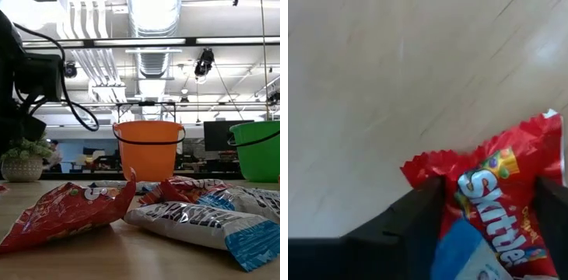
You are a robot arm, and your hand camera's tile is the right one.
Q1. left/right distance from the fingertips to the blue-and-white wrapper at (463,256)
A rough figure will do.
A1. 1 cm left

